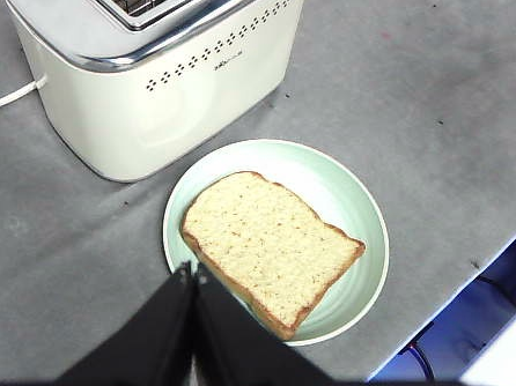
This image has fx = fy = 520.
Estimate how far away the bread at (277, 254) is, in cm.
46.7
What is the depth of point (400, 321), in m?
0.455
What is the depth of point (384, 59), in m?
0.616
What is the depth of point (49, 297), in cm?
46.6
